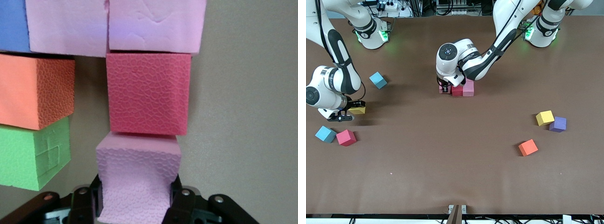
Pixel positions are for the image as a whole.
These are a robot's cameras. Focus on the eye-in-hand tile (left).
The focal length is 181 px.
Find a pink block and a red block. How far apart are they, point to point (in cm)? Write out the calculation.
Pink block: pixel (137, 182), depth ≈ 13.9 cm
Red block: pixel (148, 93), depth ≈ 13.1 cm
Gap across the image ≈ 6.8 cm
Depth gap = 13.9 - 13.1 = 0.8 cm
Straight-line distance = sqrt(gap across the image^2 + depth gap^2) = sqrt(6.8^2 + 0.8^2) = 6.8 cm
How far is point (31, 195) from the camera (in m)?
0.247
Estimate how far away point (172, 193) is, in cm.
12.3
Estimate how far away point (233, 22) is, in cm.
16.2
